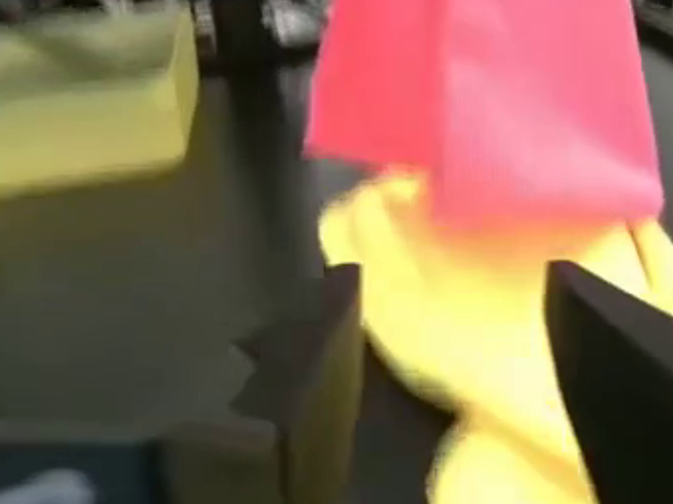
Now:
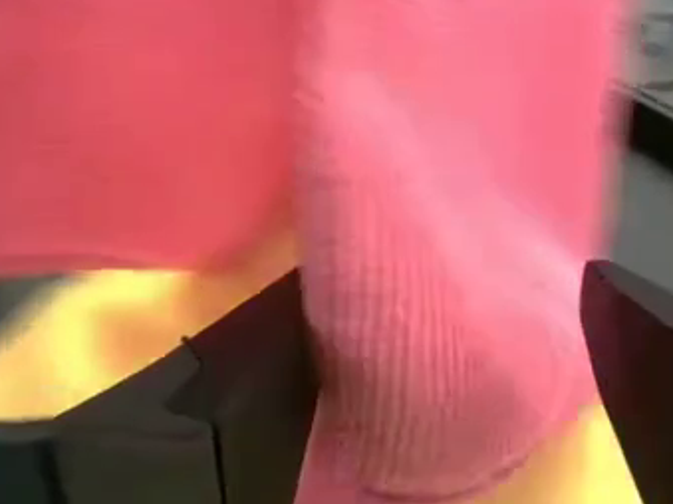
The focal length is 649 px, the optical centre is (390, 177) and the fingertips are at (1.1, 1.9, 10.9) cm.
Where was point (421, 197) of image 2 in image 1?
[507, 127]
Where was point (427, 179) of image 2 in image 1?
[511, 122]
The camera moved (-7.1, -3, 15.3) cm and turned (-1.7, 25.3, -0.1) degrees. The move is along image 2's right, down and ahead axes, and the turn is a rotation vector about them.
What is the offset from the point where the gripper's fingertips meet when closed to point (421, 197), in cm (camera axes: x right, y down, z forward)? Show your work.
Match in image 1: (507, 127)
Lens distortion: small
Corrected for the turn = (507, 127) rotated by (1.7, -25.3, 0.1) degrees = (215, 106)
Disparity in x = 215 - 421 = -206 px
Pixels from centre = 215 - 390 = -175 px
Depth = (focal length * move right - pixels from centre * move ahead) / disparity = (649 * (-7.1) - (-175) * 15.3) / (-206) = (-4607.9 - (-2677.5)) / (-206) = -1930.4 / (-206) = 9.4 cm
Right of the camera = (x - centre x) * depth / focal length = (421 - 390) * 9.4 / 649 = 0.4 cm
Down from the camera = (y - centre y) * depth / focal length = (197 - 177) * 9.4 / 649 = 0.3 cm
From the fingertips = (right, down, depth) - fingertips = (0.4, 0.3, 9.4) - (1.1, 1.9, 10.9) = (-0.7, -1.6, -1.5) cm
Between the fingers? no
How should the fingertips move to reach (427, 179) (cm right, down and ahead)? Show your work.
Match in image 1: (511, 122)
Lens distortion: small
Corrected for the turn = (511, 122) rotated by (1.7, -25.3, 0.1) degrees = (219, 101)
Disparity in x = 219 - 427 = -208 px
Pixels from centre = 219 - 390 = -171 px
Depth = (focal length * move right - pixels from centre * move ahead) / disparity = (649 * (-7.1) - (-171) * 15.3) / (-208) = (-4607.9 - (-2616.3)) / (-208) = -1991.6 / (-208) = 9.6 cm
Right of the camera = (x - centre x) * depth / focal length = (427 - 390) * 9.6 / 649 = 0.5 cm
Down from the camera = (y - centre y) * depth / focal length = (179 - 177) * 9.6 / 649 = 0.0 cm
From the fingertips = (right, down, depth) - fingertips = (0.5, 0.0, 9.6) - (1.1, 1.9, 10.9) = (-0.6, -1.9, -1.3) cm
Between the fingers? no
